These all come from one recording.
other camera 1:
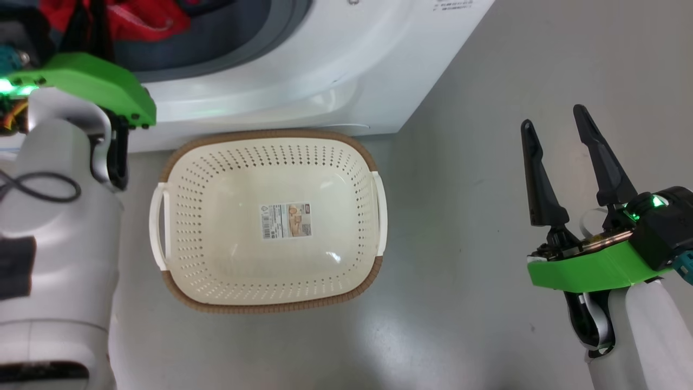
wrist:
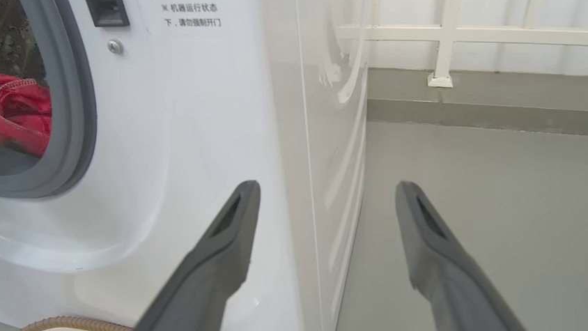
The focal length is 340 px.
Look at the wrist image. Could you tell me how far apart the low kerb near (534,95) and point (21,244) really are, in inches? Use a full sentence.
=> The actual distance between the low kerb near (534,95) and point (21,244) is close to 42.7 inches.
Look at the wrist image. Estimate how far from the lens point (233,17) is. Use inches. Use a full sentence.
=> Point (233,17) sits 5.6 inches from the camera.
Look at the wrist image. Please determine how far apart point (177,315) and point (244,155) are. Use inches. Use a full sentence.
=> The 3D distance between point (177,315) and point (244,155) comes to 5.0 inches.
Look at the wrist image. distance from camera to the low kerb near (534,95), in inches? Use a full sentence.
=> The camera's distance to the low kerb near (534,95) comes out to 34.0 inches.
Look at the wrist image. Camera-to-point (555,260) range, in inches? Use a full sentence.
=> Point (555,260) has a depth from the camera of 21.0 inches.
